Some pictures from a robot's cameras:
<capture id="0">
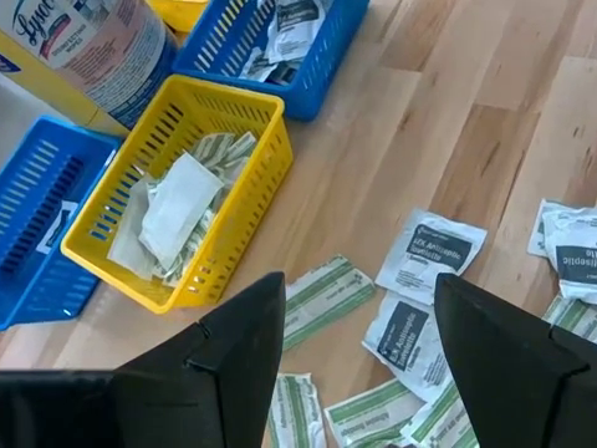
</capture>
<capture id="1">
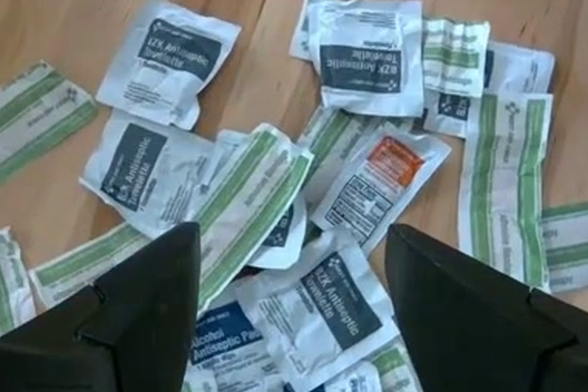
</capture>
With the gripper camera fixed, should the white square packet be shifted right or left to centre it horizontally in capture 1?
right
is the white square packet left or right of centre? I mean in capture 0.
right
